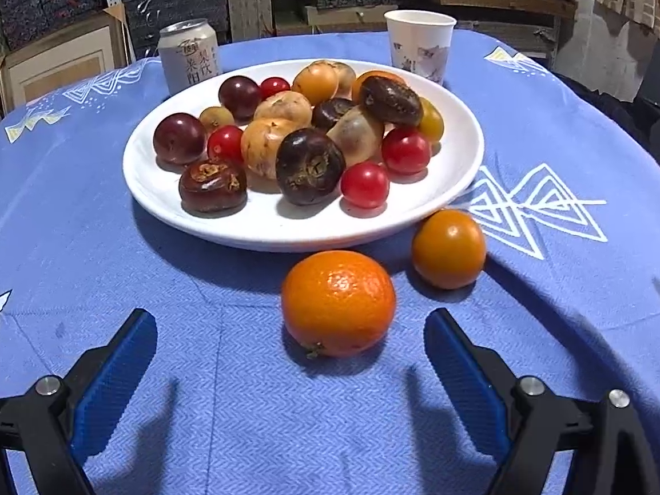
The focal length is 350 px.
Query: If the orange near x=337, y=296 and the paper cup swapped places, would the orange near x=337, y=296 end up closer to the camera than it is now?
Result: no
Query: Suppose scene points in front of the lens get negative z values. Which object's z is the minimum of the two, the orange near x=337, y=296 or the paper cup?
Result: the paper cup
